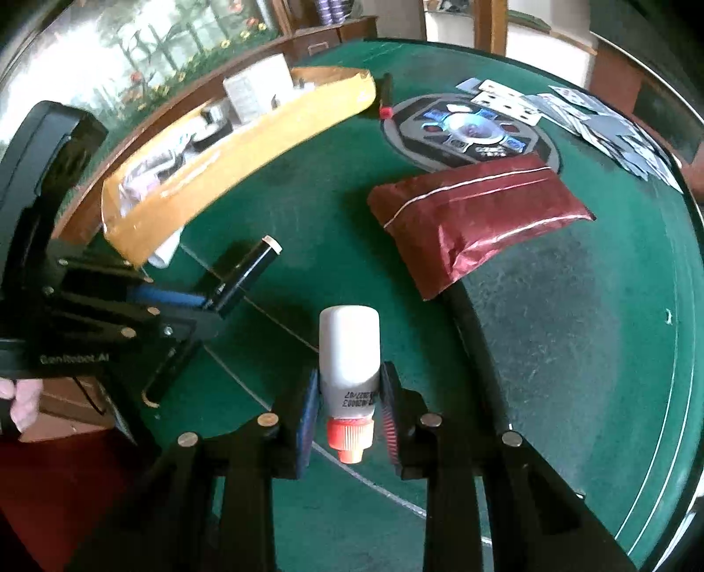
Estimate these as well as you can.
Of the two, the spot at (171, 156) and the spot at (300, 456), which is closest to the camera?
A. the spot at (300, 456)
B. the spot at (171, 156)

A

Check whether the spot at (470, 185) lies at a greater depth than the spot at (318, 91).
A. No
B. Yes

A

How long would a straight line from the spot at (300, 456) to the spot at (226, 207) be?
A. 48.4 cm
B. 10.6 cm
C. 5.0 cm
D. 22.7 cm

D

